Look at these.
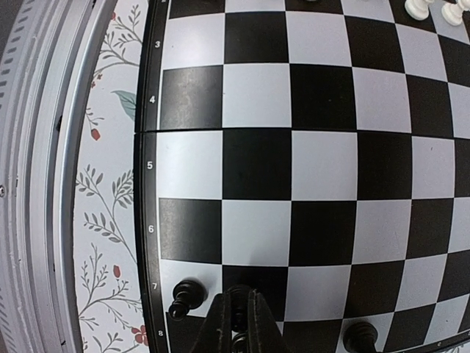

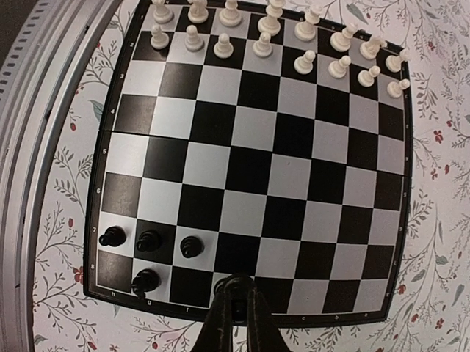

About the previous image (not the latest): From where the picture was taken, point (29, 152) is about 14.6 centimetres away.
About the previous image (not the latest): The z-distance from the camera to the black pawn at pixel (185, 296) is 10.8 centimetres.
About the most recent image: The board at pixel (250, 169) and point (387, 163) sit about 12.4 centimetres from each other.
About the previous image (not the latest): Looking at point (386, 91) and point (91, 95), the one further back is point (91, 95).
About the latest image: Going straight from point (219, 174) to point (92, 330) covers 19.8 centimetres.
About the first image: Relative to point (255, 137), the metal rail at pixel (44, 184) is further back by 3.2 centimetres.
